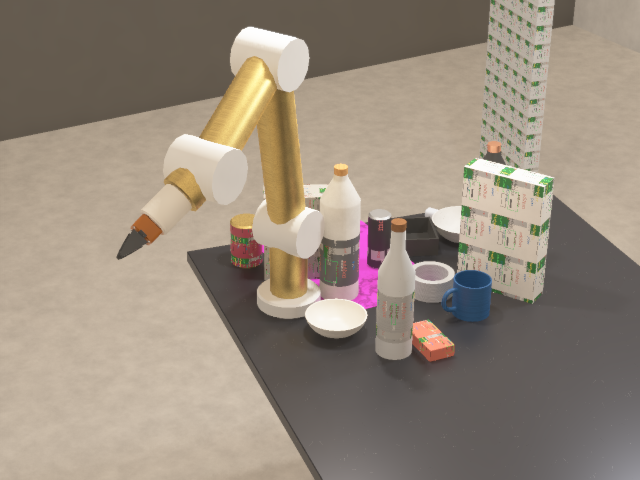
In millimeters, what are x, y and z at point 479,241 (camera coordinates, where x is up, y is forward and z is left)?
(-3, 2909, -356)

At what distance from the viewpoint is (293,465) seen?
3.84m

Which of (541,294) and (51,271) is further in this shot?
(51,271)

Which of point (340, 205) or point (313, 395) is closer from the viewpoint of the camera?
point (313, 395)

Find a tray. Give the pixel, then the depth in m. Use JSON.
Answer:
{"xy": [421, 237], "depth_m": 3.167}

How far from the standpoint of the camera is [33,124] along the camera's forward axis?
5966 millimetres

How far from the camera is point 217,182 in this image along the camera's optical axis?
2361 millimetres

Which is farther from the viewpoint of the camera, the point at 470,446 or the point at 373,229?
the point at 373,229

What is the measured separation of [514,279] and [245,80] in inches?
31.81

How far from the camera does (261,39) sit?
8.308 feet

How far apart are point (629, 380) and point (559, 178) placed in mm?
3064

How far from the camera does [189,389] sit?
13.714ft

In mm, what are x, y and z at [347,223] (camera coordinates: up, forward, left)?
(36, 2807, -59)

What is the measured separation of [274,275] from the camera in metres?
2.83

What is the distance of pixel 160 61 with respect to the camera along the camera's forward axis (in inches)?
243.06

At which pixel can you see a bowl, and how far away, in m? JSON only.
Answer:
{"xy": [336, 317], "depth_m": 2.825}

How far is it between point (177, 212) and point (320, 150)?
3523 mm

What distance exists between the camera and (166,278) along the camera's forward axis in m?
4.82

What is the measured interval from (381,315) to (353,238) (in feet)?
0.79
